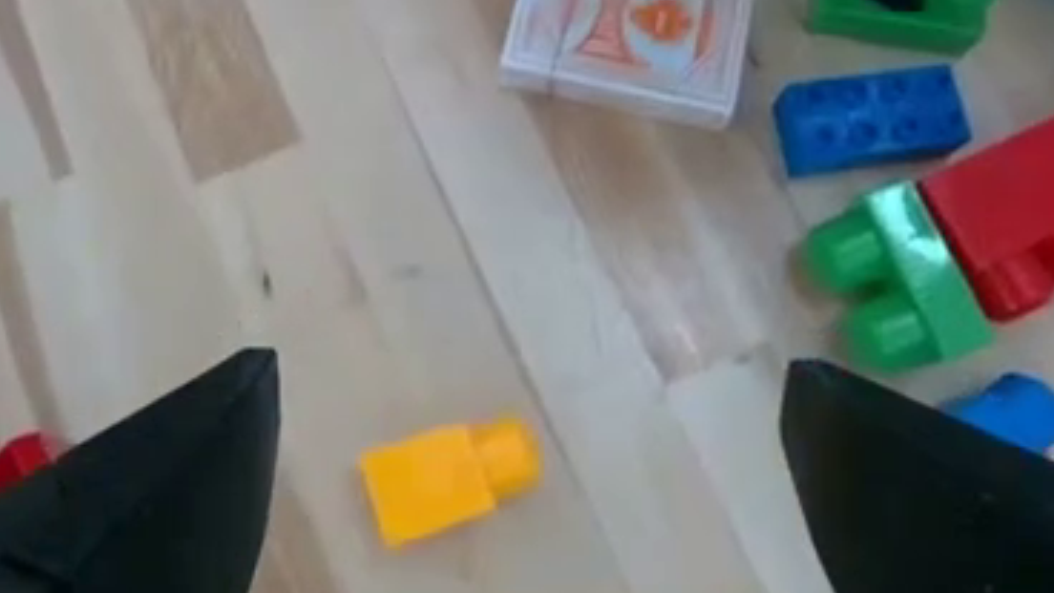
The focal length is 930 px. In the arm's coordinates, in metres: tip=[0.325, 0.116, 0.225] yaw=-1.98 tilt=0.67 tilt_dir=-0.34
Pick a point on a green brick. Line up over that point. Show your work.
Green brick: at (877, 253)
Going straight down, the gripper lands at: (513, 483)
Error right in the image ≈ 0.129 m
Error up in the image ≈ 0.079 m
Image right, in the arm's axes = (cos(yaw), sin(yaw)) = (cos(-1.98), sin(-1.98)) = (-0.398, -0.917)
Image up, in the arm's axes = (-sin(yaw), cos(yaw)) = (0.917, -0.398)
Move = error right * image right + error up * image up = 0.129 * (-0.398, -0.917) + 0.079 * (0.917, -0.398) = (0.021, -0.150) m
Target = tip + move = (0.325, 0.116) + (0.021, -0.150) = (0.346, -0.034) m
Distance to move = sqrt(0.021^2 + (-0.150)^2) = 0.151 m
Already lined up (within 0.02 m)? 0.151 >= 0.02, so no
